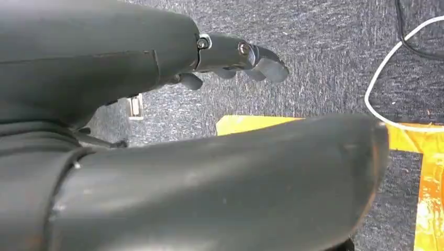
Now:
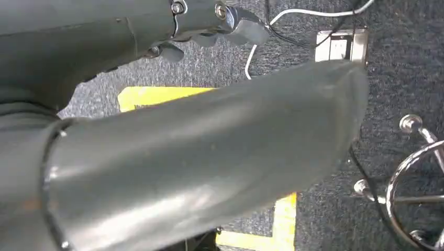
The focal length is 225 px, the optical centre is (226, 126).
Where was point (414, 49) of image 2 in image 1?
out of view
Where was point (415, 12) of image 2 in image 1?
out of view
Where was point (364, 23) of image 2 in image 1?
out of view
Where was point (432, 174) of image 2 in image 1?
out of view
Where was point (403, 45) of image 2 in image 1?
out of view
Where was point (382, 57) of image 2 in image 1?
out of view
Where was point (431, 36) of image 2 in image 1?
out of view
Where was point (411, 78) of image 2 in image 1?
out of view
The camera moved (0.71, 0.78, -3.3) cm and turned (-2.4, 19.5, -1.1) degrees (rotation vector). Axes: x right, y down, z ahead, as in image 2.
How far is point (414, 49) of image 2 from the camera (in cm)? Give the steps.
In image 1: out of view, so can't triangulate
Depth ≈ 24.1 cm
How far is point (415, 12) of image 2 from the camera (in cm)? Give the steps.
In image 1: out of view, so can't triangulate
Depth ≈ 23.7 cm
